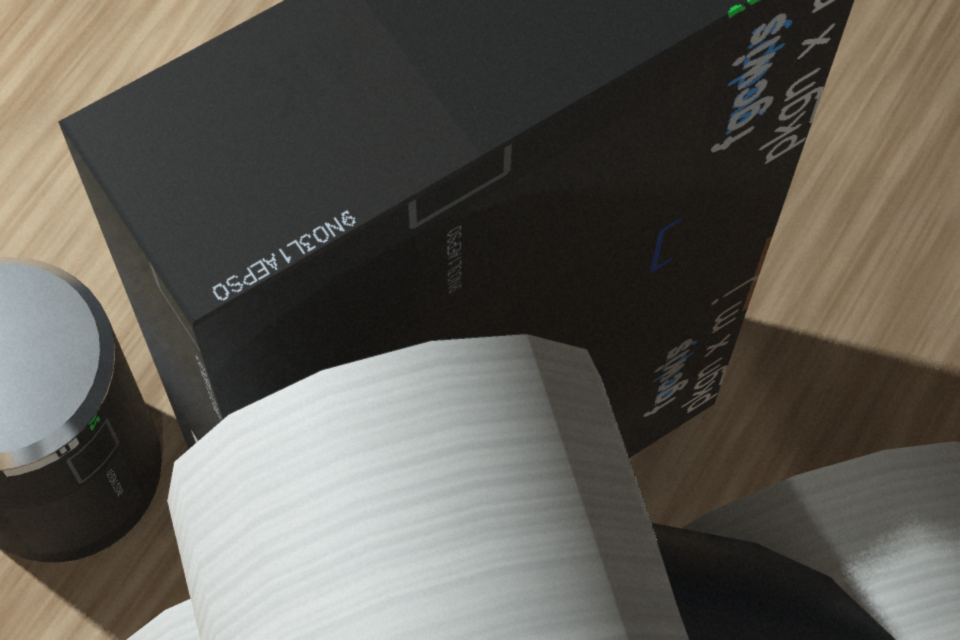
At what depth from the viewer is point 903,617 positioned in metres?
0.438

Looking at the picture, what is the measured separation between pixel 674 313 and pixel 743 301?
0.044m

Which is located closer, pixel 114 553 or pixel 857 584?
pixel 857 584

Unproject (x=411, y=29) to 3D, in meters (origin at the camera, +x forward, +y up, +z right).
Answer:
(0.411, 0.065, -0.015)

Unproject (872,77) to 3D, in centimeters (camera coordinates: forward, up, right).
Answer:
(75.8, 10.0, 16.2)

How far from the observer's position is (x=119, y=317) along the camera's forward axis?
71.1 cm

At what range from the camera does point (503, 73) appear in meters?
0.406

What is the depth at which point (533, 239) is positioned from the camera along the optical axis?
0.453m

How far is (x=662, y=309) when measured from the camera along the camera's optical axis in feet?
1.844

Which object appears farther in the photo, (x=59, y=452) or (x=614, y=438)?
(x=59, y=452)

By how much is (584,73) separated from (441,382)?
7.8 cm

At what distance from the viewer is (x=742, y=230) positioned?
545 mm

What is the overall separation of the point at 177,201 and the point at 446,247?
0.066 metres

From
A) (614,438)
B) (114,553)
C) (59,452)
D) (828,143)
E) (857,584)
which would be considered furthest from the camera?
(828,143)

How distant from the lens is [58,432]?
1.888 feet

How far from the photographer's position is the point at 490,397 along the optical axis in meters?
0.384

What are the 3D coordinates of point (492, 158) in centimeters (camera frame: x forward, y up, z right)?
(40.1, 3.5, 0.3)

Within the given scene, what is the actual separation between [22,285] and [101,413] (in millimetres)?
50

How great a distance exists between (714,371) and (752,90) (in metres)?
0.215

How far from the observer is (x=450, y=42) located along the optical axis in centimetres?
41.0

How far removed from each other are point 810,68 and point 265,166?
0.153 m

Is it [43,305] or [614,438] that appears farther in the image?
[43,305]

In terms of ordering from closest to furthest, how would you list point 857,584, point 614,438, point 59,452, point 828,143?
1. point 614,438
2. point 857,584
3. point 59,452
4. point 828,143
